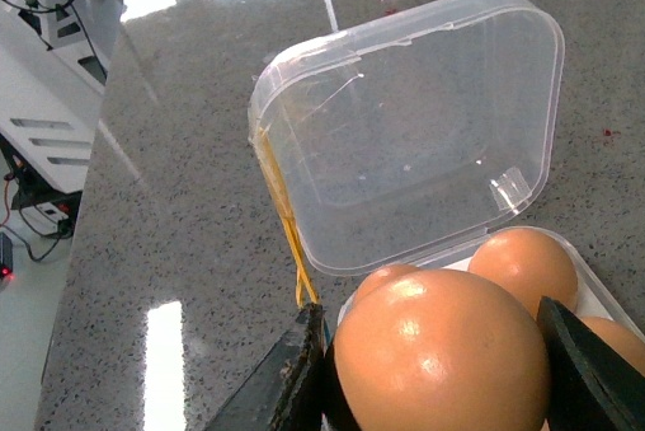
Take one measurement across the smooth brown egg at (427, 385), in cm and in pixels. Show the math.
True size ≈ 3.7 cm
Endpoints: (328, 385), (549, 385)
Apparent size = 549 - 328 = 221 px
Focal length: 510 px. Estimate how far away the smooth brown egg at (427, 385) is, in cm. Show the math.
Distance = focal length * true size / apparent size = 510 * 3.7 / 221 = 8.5 cm
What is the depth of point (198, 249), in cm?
30.0
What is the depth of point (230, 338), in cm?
25.1
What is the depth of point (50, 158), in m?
1.549
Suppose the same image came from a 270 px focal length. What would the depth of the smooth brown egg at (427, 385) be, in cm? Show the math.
Distance = focal length * true size / apparent size = 270 * 3.7 / 221 = 4.5 cm
